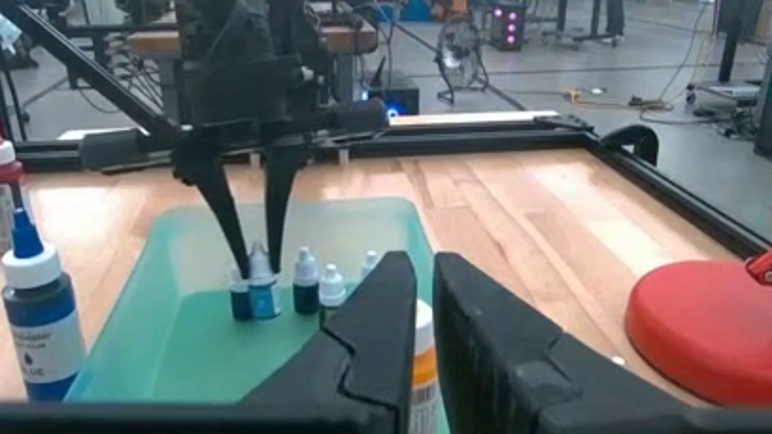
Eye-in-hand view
If the image were cropped to keep only x >= width / 2, would the tall blue bottle at (36,297) be cut out?
yes
A crop window starts centred on the image; to move it farther from the tall blue bottle at (36,297), should it slide right or left?
right
